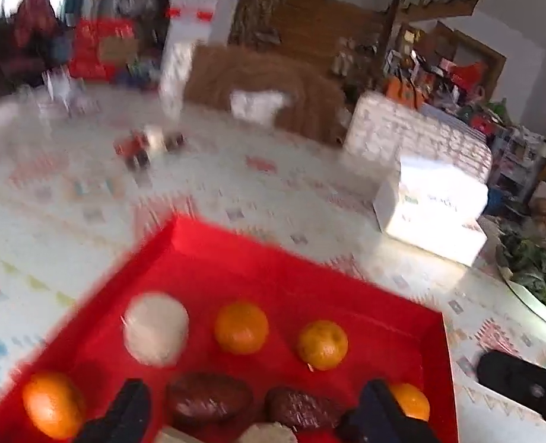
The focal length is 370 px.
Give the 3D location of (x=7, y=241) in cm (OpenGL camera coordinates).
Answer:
(-22.6, -0.7, -25.3)

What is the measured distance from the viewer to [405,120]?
890 mm

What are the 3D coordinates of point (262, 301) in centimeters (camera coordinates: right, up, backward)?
(-0.8, -6.1, -27.3)

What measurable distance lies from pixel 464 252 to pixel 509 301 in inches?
3.68

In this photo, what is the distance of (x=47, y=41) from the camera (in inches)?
106.07

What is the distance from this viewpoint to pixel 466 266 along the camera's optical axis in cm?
45.1

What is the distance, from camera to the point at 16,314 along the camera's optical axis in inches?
7.77

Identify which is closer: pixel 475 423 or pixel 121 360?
pixel 121 360

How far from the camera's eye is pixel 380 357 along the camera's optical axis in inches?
10.04

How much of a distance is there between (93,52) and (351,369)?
9.225 ft

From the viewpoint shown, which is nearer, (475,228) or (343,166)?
(475,228)

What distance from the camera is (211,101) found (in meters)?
0.909

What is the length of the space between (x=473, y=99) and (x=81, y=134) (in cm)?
304.9

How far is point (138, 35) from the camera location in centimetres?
242.0

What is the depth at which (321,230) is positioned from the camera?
1.335 feet

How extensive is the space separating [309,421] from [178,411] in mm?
70

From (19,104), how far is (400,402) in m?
0.775

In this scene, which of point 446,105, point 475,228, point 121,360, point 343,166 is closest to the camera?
point 121,360

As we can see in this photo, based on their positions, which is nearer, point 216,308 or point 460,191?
point 216,308

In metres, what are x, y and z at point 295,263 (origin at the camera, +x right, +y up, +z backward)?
(0.017, -0.032, -0.284)

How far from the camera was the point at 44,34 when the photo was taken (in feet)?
8.539

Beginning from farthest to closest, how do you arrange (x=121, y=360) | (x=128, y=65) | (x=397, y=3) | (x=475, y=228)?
(x=397, y=3) → (x=128, y=65) → (x=475, y=228) → (x=121, y=360)

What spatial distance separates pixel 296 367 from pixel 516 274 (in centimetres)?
38.2
